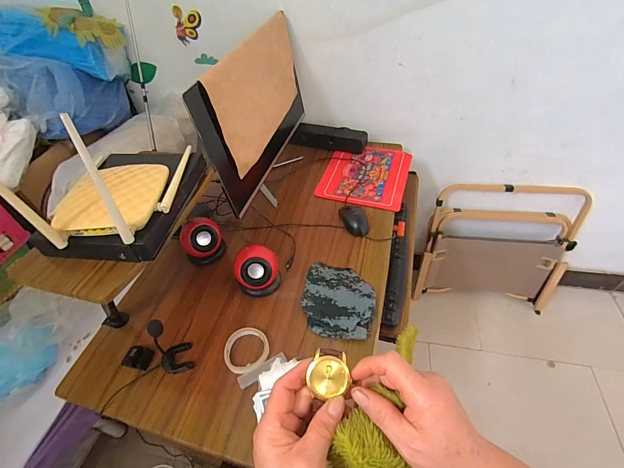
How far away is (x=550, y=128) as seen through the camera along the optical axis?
111.1 centimetres

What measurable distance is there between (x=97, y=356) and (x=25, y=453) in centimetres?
30.0

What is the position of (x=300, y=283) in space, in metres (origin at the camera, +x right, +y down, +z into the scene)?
(-0.030, 0.116, 0.768)

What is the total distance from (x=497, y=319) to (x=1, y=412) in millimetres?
1739

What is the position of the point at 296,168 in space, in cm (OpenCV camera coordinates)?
(-5.6, -22.0, 110.9)

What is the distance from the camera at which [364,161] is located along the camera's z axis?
3.576 feet

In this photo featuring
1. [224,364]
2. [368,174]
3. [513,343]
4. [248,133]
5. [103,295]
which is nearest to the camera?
[103,295]

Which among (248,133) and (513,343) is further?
(513,343)

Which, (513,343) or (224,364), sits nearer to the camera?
(224,364)

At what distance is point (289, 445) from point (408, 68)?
1077 mm

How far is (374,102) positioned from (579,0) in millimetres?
545

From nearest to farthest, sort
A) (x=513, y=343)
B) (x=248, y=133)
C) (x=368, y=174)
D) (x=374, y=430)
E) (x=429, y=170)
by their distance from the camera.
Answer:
(x=374, y=430) → (x=248, y=133) → (x=368, y=174) → (x=429, y=170) → (x=513, y=343)

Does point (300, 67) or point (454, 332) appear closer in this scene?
point (300, 67)

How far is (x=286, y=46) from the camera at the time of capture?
99.0 centimetres

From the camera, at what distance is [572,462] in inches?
44.60

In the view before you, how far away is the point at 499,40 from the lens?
3.105 feet

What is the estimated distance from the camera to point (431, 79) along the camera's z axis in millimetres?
1049

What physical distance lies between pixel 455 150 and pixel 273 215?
2.380 ft

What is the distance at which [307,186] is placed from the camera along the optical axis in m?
1.033

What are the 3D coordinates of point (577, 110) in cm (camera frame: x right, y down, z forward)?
(81.3, -38.0, 106.3)

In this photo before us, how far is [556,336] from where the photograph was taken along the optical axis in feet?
4.695

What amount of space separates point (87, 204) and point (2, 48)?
88.7 centimetres

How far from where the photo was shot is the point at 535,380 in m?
1.283
